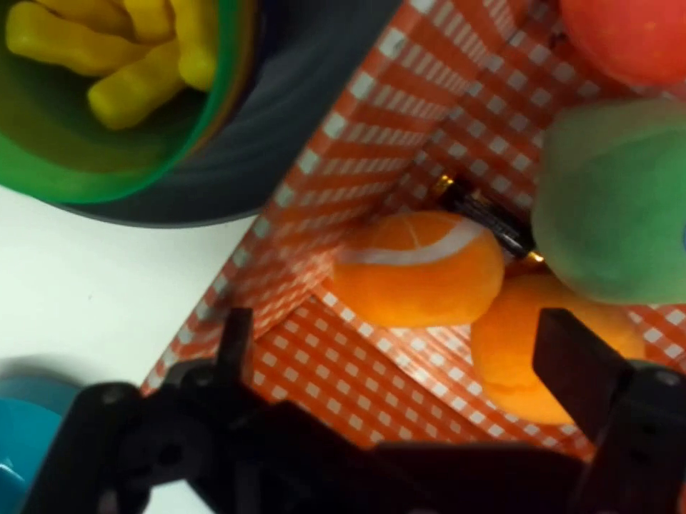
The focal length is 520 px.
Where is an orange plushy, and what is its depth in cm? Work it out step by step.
Location: (419, 263)
Edge pixels: (334, 269), (503, 269)
Size in pixels = 503 - 334 = 169 px
Real size ≈ 5.9 cm
Distance from the camera = focal length * real size / size in pixels = 520 * 5.9 / 169 = 18.2 cm
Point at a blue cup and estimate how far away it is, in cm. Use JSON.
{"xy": [3, 427], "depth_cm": 32.7}
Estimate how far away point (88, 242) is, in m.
0.26
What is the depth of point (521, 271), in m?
0.21
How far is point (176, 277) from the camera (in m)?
0.26
